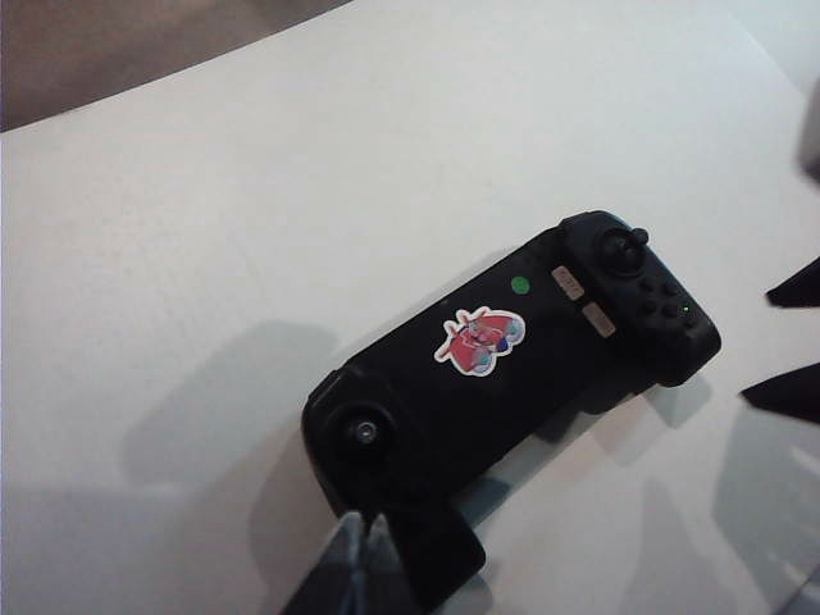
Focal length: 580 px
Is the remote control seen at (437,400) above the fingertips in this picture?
Yes.
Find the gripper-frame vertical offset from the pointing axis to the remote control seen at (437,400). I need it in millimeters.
Down: 90 mm.
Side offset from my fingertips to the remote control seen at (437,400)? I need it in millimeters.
Right: 16 mm.
